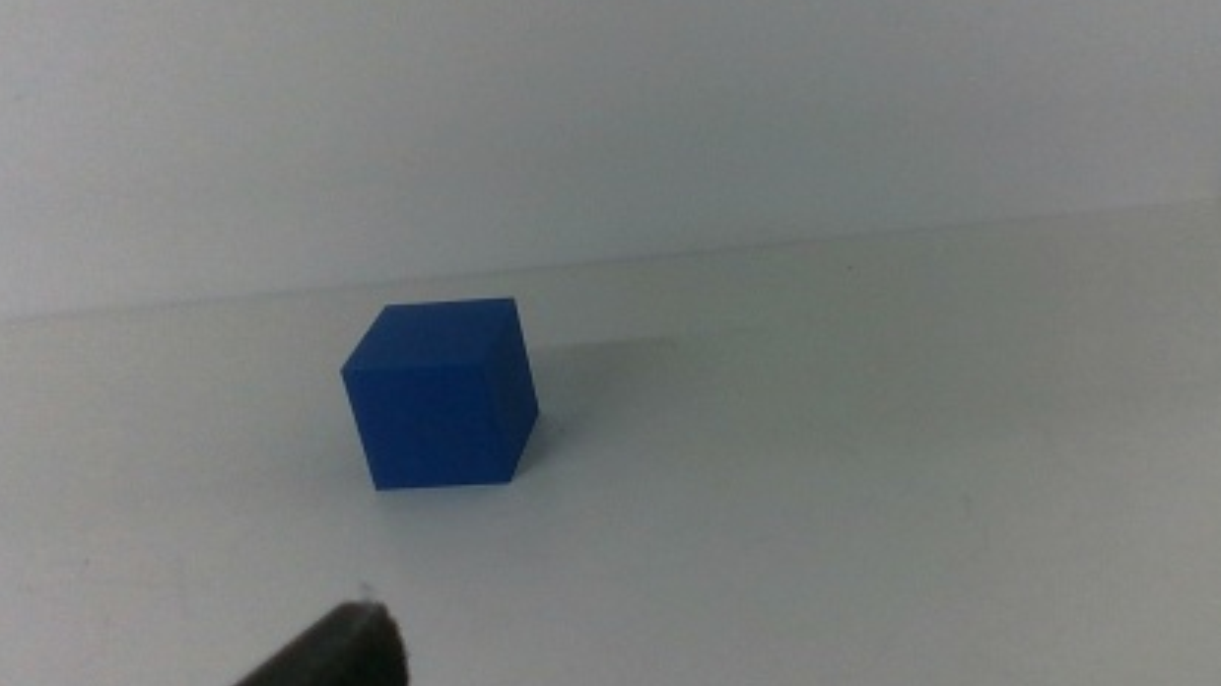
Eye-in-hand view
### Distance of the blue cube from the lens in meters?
0.467

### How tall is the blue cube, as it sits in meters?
0.053

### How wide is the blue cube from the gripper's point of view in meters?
0.066

